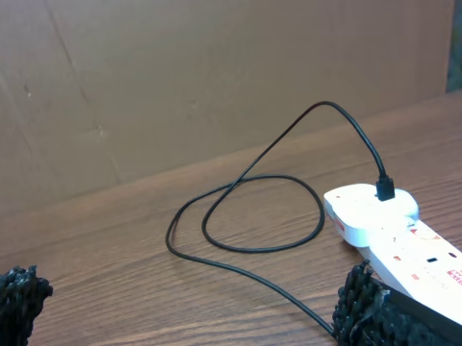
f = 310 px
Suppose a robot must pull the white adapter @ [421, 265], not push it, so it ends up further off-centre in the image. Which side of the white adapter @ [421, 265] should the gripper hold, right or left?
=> right
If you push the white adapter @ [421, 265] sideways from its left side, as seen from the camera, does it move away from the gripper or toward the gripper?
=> away from the gripper
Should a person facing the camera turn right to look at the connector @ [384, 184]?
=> no
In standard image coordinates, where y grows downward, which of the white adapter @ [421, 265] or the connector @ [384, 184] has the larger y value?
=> the white adapter
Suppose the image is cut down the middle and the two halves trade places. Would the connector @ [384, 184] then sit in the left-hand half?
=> yes
